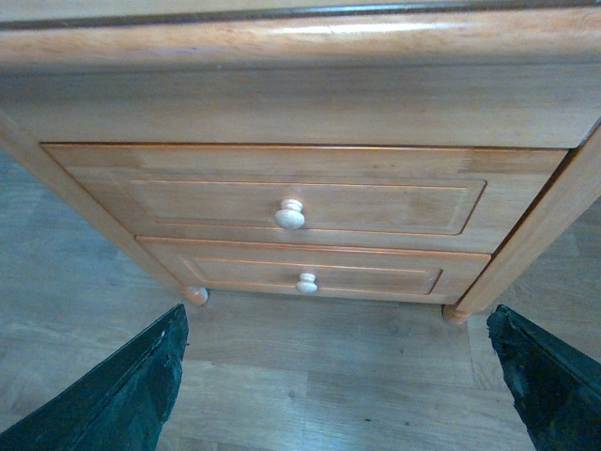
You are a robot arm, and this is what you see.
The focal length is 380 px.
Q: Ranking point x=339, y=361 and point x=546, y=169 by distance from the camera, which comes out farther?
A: It would be point x=339, y=361.
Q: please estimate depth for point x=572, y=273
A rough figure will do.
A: 579 mm from the camera.
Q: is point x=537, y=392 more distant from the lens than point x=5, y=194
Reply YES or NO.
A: NO
